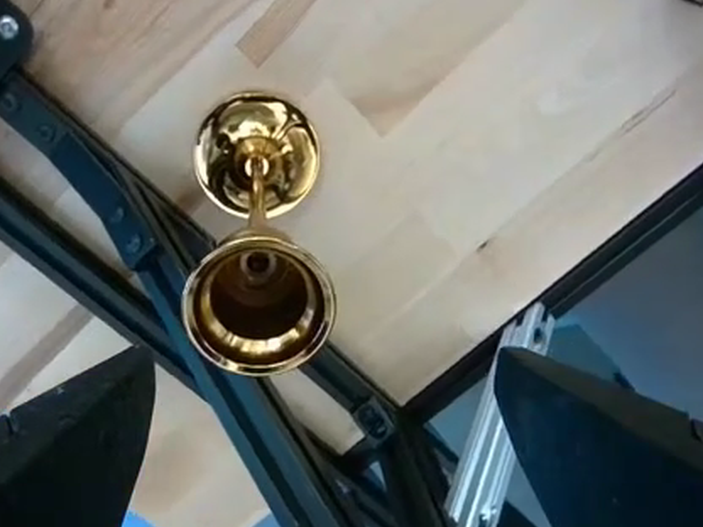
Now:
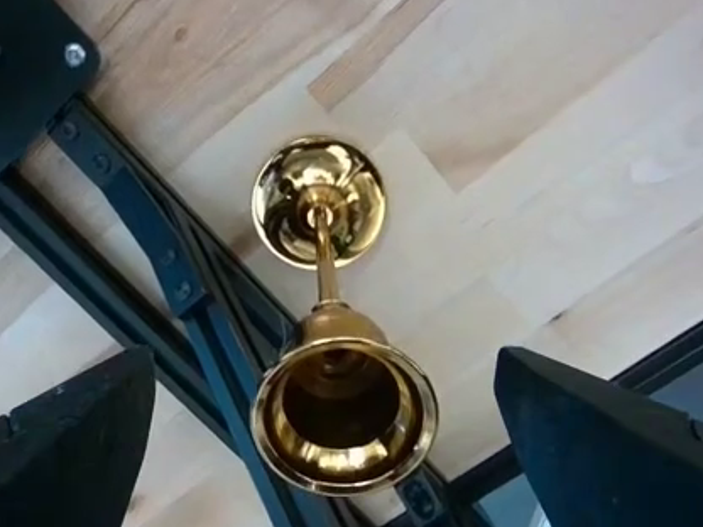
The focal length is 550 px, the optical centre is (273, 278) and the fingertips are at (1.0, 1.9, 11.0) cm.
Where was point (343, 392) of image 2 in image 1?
[266, 300]
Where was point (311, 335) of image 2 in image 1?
[230, 240]
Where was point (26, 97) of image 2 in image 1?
out of view
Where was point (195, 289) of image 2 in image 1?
[145, 241]
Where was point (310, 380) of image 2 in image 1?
[236, 290]
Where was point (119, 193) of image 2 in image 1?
[65, 159]
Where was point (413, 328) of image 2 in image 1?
[353, 266]
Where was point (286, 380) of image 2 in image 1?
[213, 279]
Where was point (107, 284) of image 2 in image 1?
[63, 248]
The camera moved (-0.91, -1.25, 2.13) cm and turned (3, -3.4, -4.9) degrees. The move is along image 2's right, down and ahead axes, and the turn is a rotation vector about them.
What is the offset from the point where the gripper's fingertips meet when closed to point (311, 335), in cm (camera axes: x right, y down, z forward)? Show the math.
Match in image 1: (230, 240)
Lens distortion: small
Corrected for the turn = (230, 240) rotated by (-3, 3.4, 4.9) degrees = (265, 267)
Disparity in y = 267 − 335 = -68 px
Pixels from centre = 267 − 278 = -11 px
Depth = (focal length × move down − pixels from centre × move ahead) ÷ disparity = (550 × (-1.25) − (-11) × 2.13) ÷ (-68) = (-687.5 − (-23.43)) ÷ (-68) = -664.07 ÷ (-68) = 9.8 cm
Right of the camera = (x − centre x) × depth ÷ focal length = (311 − 273) × 9.8 ÷ 550 = 0.7 cm
Down from the camera = (y − centre y) × depth ÷ focal length = (335 − 278) × 9.8 ÷ 550 = 1.0 cm
From the fingertips = (right, down, depth) − fingertips = (0.7, 1.0, 9.8) − (1.0, 1.9, 11.0) = (-0.3, -0.9, -1.2) cm
Between the fingers? maybe
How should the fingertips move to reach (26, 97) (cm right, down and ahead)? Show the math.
Match in image 1: out of view, so can't triangulate
Estimated depth ≈ 24.4 cm
Right of the camera ≈ -11.1 cm
Down from the camera ≈ -8.1 cm
From the fingertips = (right, down, depth) − fingertips = (-11.1, -8.1, 24.4) − (1.0, 1.9, 11.0) = (-12.1, -10.0, 13.4) cm
Between the fingers? no
